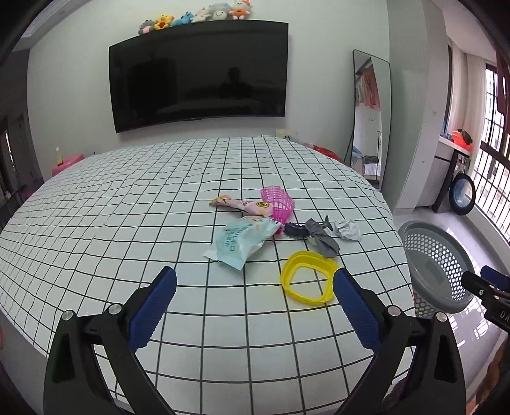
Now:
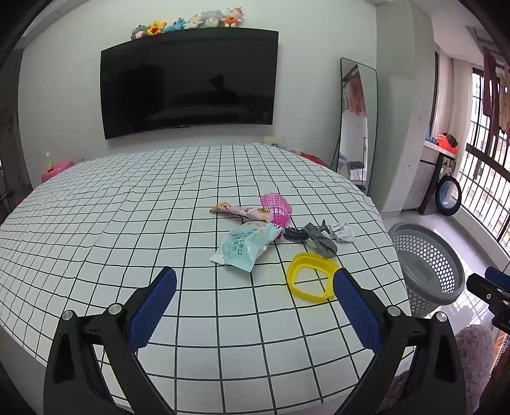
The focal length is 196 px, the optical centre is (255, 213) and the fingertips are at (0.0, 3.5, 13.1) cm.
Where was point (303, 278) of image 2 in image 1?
[300, 278]
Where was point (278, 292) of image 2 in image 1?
[271, 292]
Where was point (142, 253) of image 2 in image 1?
[138, 246]
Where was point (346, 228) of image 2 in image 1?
[352, 225]
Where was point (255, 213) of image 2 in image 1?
[253, 207]
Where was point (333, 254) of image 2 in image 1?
[335, 254]
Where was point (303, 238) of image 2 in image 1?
[304, 235]
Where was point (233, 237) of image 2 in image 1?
[227, 232]
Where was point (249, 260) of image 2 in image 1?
[240, 257]
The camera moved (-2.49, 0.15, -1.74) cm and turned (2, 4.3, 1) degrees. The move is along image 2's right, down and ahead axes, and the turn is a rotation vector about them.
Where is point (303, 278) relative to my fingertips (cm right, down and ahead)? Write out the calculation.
Match in image 1: (300, 278)
Lens distortion: small
With the camera's turn undone = (300, 278) rotated by (-2, -4.3, -1) degrees = (286, 284)
Shift in x = 286 − 303 = -17 px
Pixels from centre = 286 − 255 = 31 px
Depth = (focal length × move right − pixels from centre × move ahead) / shift = (196 × (-2.49) − 31 × (-1.74)) / (-17) = (-488.04 − (-53.94)) / (-17) = -434.1 / (-17) = 25.5 cm
Right of the camera ≈ 6.7 cm
Down from the camera ≈ 8.9 cm
From the fingertips = (right, down, depth) − fingertips = (6.7, 8.9, 25.5) − (0.0, 3.5, 13.1) = (6.7, 5.4, 12.4) cm
Between the fingers? no
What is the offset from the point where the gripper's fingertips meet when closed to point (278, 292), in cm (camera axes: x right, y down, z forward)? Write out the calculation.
Match in image 1: (271, 292)
Lens distortion: small
With the camera's turn undone = (271, 292) rotated by (-2, -4.3, -1) degrees = (258, 300)
Shift in x = 258 − 278 = -20 px
Pixels from centre = 258 − 255 = 3 px
Depth = (focal length × move right − pixels from centre × move ahead) / shift = (196 × (-2.49) − 3 × (-1.74)) / (-20) = (-488.04 − (-5.22)) / (-20) = -482.82 / (-20) = 24.1 cm
Right of the camera ≈ 3.0 cm
Down from the camera ≈ 10.3 cm
From the fingertips = (right, down, depth) − fingertips = (3.0, 10.3, 24.1) − (0.0, 3.5, 13.1) = (3.0, 6.8, 11.0) cm
Between the fingers? no
